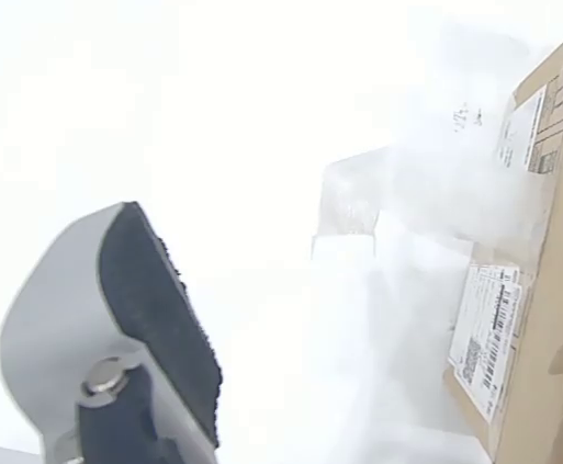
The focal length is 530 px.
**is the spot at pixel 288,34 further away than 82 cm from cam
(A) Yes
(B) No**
B

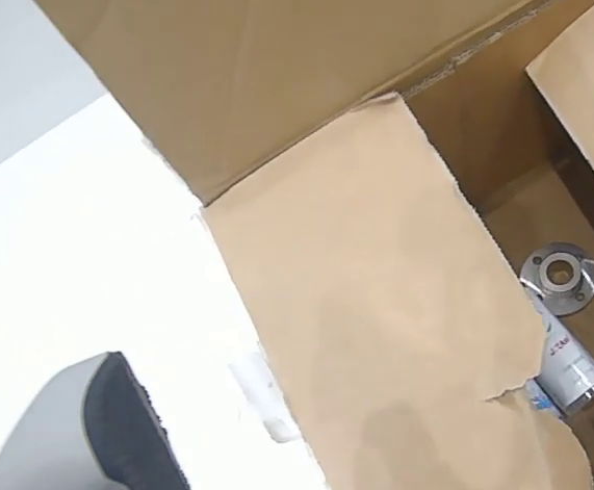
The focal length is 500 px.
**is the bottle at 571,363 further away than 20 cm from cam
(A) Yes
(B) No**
A

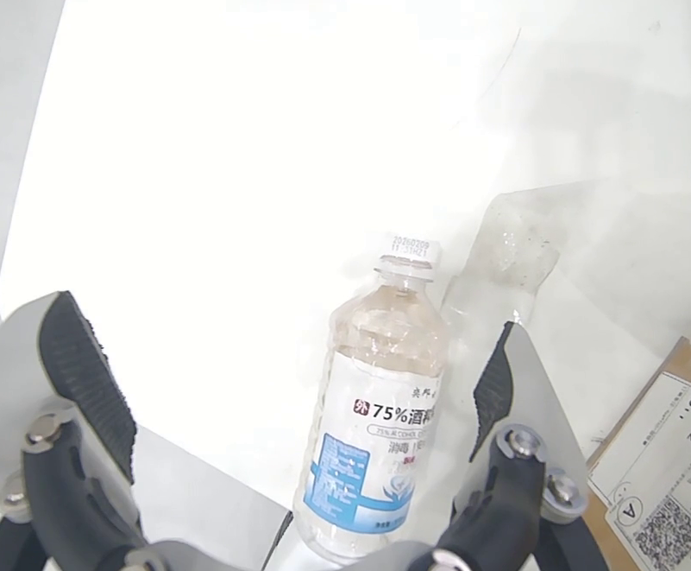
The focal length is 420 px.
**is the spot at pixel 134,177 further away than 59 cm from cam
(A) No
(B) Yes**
A

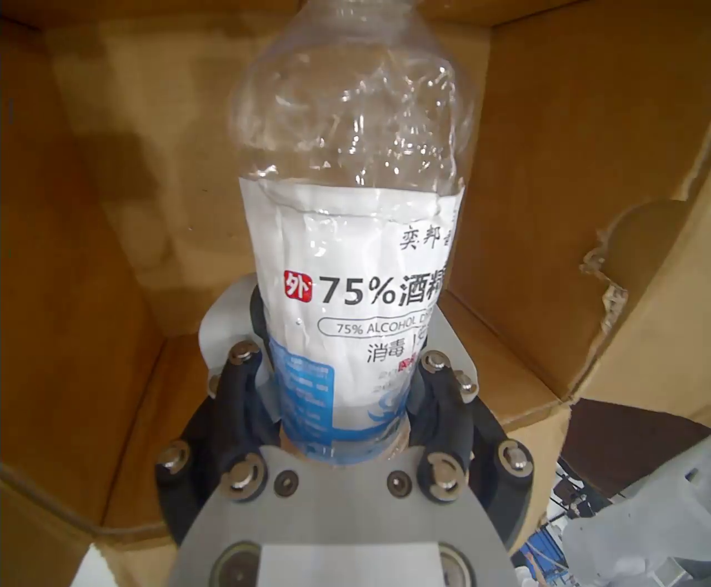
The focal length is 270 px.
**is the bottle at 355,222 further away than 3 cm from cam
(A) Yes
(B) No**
A

